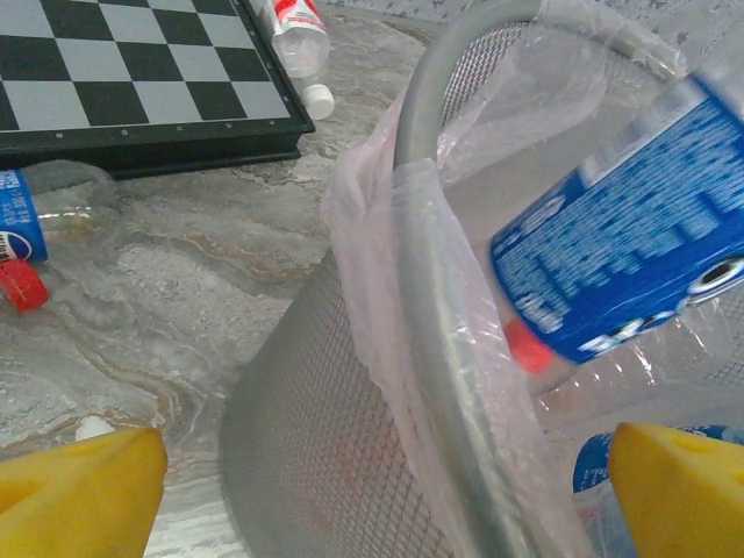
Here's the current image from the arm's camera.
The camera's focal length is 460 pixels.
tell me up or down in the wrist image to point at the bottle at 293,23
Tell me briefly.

Up, toward the bottle at 293,23.

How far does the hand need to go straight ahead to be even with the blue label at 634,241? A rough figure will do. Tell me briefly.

5 centimeters.

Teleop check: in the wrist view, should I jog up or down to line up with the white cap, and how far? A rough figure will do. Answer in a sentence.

Moving 4 centimeters up aligns it.

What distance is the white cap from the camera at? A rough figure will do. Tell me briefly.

Estimated at 43 centimeters.

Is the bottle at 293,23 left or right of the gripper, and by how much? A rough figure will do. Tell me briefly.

Close to 9 centimeters to the left.

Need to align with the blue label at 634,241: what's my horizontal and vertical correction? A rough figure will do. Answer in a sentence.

Translate 7 centimeters to the right and 3 centimeters up.

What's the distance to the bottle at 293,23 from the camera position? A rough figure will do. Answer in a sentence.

The depth is 43 centimeters.

